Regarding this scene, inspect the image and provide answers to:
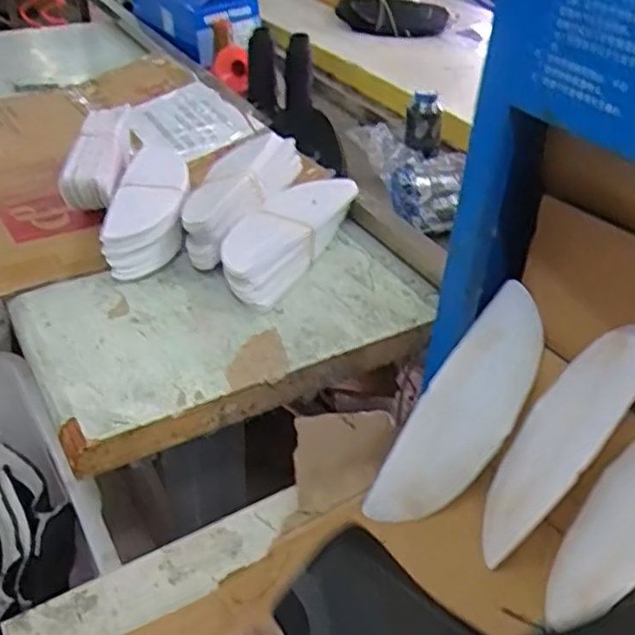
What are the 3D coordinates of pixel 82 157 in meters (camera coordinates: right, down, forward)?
(-0.269, -0.183, 0.777)

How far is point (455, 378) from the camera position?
0.547 metres

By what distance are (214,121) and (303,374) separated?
53.4 cm

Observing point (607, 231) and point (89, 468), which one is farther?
point (89, 468)

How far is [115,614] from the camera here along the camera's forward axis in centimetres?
49.4

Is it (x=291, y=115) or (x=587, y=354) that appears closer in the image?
(x=587, y=354)

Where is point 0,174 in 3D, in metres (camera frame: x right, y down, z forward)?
(-0.431, -0.194, 0.922)

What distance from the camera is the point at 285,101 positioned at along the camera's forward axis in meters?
1.103

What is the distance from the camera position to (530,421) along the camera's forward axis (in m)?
0.537

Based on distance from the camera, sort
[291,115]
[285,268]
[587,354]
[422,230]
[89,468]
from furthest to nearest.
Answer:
1. [291,115]
2. [422,230]
3. [285,268]
4. [89,468]
5. [587,354]

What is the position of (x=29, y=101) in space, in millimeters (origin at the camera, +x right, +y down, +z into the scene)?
(-471, -353, 1111)

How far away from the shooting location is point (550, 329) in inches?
20.90

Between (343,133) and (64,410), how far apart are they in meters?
0.556

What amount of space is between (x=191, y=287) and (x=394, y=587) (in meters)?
0.460

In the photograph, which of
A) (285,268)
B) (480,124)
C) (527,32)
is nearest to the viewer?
(527,32)

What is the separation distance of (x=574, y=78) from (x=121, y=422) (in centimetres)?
42.1

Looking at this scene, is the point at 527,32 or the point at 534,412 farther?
the point at 534,412

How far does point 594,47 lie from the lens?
36.5cm

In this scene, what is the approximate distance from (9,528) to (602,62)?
0.692 metres

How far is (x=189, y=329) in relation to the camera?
0.666 m

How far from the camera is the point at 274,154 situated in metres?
0.845

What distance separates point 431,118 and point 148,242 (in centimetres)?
39.0

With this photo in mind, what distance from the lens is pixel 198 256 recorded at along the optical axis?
0.732m
